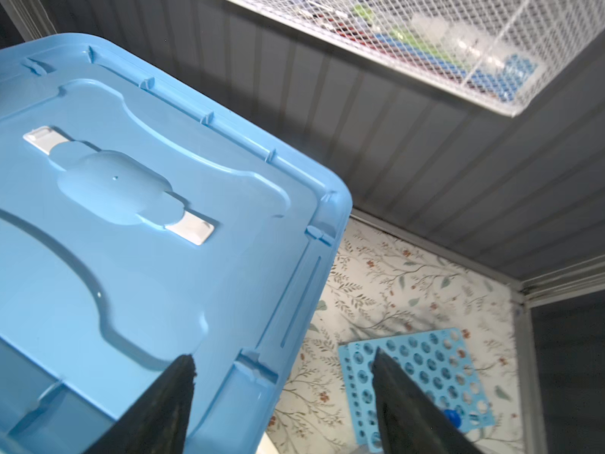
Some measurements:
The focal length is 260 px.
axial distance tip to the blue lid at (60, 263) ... 6.7 cm.
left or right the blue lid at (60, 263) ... Left.
